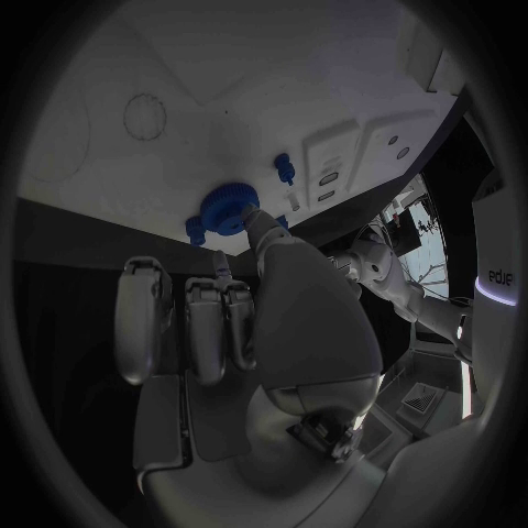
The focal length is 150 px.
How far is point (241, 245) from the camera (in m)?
0.274
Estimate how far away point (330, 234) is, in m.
0.471
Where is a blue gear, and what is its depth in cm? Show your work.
Position in the image: (220, 209)
Edge pixels: (229, 184), (229, 234)
Size in the image = 234 - 184 = 50 px
Physical size ≈ 4.6 cm
Distance = focal length × physical size / size in the image = 150 × 4.6 / 50 = 13.8 cm
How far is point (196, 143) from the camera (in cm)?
7.6
